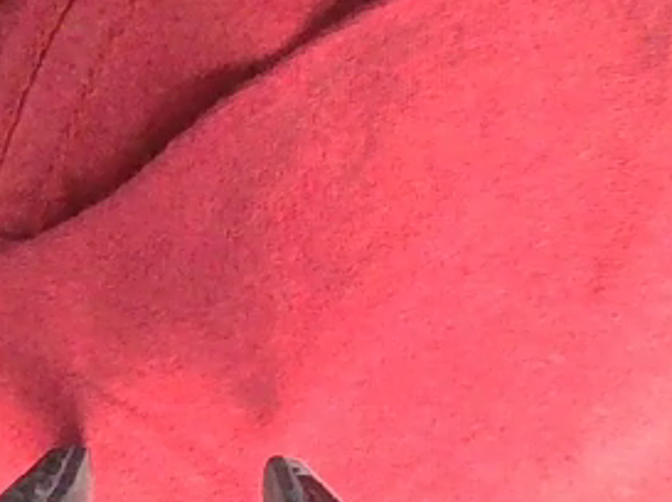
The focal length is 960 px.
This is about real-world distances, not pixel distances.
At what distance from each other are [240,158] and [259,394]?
4.1cm

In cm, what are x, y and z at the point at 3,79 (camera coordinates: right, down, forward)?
(-4.1, -2.1, 11.6)

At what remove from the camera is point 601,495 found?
0.201m

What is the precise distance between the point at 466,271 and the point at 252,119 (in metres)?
0.044

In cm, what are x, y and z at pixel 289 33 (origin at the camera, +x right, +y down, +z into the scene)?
(-0.6, -2.8, 12.6)

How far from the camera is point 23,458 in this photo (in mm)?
145

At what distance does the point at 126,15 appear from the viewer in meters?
0.116

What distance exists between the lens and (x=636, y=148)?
5.89 inches

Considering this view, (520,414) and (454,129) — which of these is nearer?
(454,129)

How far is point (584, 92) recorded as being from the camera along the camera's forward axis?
0.468ft

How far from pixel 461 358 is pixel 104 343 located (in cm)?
6.0

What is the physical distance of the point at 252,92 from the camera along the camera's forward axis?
12.5cm

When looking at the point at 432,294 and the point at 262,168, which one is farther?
the point at 432,294

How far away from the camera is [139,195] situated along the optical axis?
0.126m

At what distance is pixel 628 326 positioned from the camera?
17.0 cm

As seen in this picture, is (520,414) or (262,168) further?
(520,414)

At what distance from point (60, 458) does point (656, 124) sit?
9.8 centimetres

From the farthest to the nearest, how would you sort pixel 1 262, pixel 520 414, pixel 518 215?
pixel 520 414 > pixel 518 215 > pixel 1 262

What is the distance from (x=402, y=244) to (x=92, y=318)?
46 millimetres

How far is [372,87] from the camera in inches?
5.22

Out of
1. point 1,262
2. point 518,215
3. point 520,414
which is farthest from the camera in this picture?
point 520,414

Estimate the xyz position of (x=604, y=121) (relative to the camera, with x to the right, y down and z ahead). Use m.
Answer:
(0.038, -0.018, 0.146)

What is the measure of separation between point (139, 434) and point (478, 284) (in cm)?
5.8
